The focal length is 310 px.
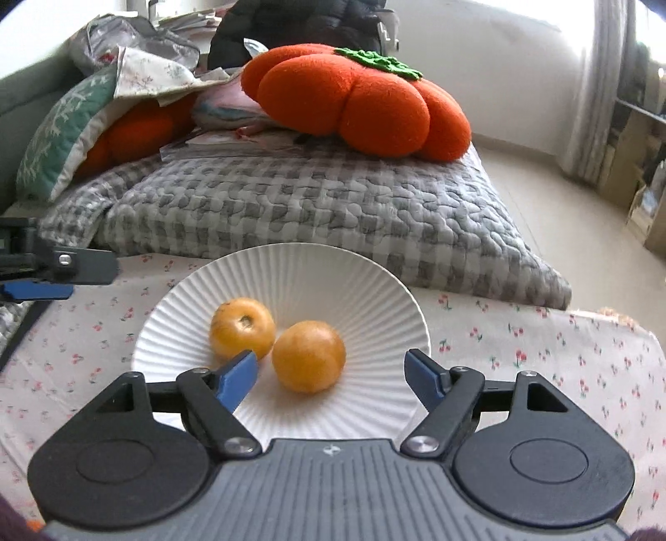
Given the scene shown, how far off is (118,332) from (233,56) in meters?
0.980

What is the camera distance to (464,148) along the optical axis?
1.256ft

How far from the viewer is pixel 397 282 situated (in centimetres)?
23.9

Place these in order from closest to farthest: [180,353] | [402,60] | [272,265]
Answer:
[180,353]
[272,265]
[402,60]

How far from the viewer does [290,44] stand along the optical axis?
81.5 centimetres

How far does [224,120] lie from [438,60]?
1.873 metres

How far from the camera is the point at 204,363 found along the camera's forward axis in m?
0.220

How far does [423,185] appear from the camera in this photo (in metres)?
0.326

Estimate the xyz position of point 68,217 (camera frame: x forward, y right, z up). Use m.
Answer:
(0.328, -0.390, 0.097)

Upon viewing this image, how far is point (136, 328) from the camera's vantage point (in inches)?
10.44

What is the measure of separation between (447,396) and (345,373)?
0.143 metres

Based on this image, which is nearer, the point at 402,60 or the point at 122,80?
the point at 122,80

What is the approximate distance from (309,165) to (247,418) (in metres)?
0.298

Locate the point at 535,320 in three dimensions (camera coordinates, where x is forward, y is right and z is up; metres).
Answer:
(0.258, 0.203, -0.038)

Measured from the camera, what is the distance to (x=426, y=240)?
0.287 meters

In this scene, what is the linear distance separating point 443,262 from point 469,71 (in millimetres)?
2070

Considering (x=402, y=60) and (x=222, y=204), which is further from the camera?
(x=402, y=60)

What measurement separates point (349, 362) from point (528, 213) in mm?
1369

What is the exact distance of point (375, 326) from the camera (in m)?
0.229

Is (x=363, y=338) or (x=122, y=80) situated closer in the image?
(x=363, y=338)

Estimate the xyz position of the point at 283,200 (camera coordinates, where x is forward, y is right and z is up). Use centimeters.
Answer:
(31.8, -5.0, 8.6)

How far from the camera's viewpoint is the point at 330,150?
0.408 m

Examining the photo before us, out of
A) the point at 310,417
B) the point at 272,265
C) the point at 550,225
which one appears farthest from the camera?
the point at 550,225
